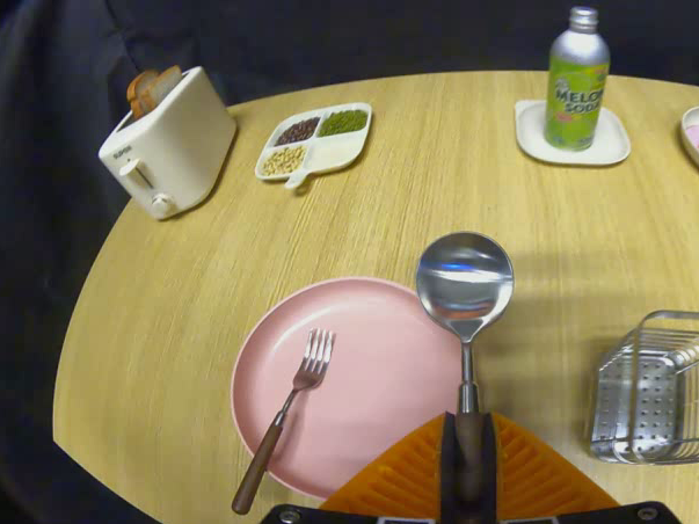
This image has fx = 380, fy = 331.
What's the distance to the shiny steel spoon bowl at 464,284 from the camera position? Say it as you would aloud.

One hundred sixty-two millimetres.

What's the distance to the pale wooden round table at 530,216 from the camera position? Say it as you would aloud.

Three hundred thirty-six millimetres.

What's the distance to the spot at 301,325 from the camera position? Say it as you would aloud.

Three hundred thirty-eight millimetres.

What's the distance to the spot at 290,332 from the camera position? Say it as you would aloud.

Three hundred thirty-eight millimetres.

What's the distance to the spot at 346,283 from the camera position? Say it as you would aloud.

Three hundred twenty-seven millimetres.

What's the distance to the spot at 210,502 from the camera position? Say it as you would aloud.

Two hundred eighty-two millimetres.

